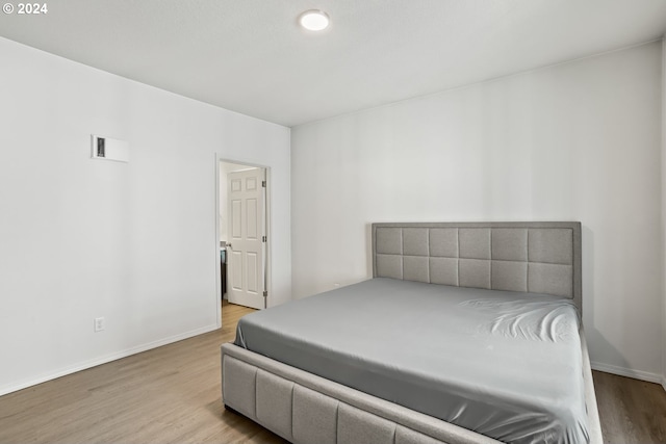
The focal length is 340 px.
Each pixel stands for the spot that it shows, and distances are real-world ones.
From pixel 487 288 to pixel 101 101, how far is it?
150 inches

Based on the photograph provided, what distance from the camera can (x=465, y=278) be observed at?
3.21 m

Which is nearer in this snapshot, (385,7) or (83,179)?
(385,7)

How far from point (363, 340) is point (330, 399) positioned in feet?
1.12

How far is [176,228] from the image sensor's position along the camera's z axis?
137 inches

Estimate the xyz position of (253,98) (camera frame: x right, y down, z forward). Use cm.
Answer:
(-85, -132, 361)

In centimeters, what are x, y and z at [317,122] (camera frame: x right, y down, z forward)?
(-20, -132, 447)

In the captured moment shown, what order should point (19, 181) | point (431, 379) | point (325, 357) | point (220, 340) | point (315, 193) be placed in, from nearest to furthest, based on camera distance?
point (431, 379) → point (325, 357) → point (19, 181) → point (220, 340) → point (315, 193)

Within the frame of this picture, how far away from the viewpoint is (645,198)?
254 centimetres

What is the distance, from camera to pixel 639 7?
6.93 feet

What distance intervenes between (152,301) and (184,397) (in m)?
1.27

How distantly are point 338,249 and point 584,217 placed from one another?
252 centimetres

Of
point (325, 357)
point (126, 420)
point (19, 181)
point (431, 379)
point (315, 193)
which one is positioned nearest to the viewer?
point (431, 379)

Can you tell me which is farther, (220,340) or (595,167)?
(220,340)

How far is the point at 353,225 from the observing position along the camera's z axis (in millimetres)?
4152

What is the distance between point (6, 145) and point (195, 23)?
1.63 meters

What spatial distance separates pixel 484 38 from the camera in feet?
8.03

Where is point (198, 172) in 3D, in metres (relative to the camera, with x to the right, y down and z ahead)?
(-1.46, -0.54, 3.67)

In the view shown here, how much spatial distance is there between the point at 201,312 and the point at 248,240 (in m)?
1.32

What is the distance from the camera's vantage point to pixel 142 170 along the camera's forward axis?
10.6 feet

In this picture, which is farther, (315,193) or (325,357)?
(315,193)

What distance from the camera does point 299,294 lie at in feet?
15.5

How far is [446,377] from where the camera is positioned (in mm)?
1424
